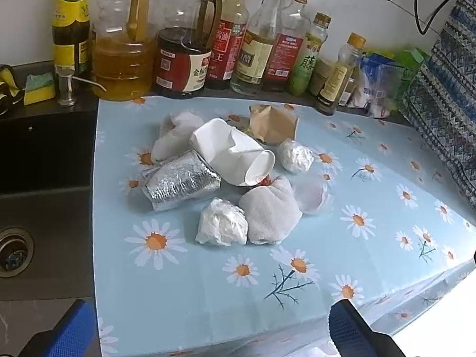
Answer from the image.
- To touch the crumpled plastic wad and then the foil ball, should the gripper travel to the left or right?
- Right
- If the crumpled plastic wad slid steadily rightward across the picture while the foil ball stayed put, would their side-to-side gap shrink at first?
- Yes
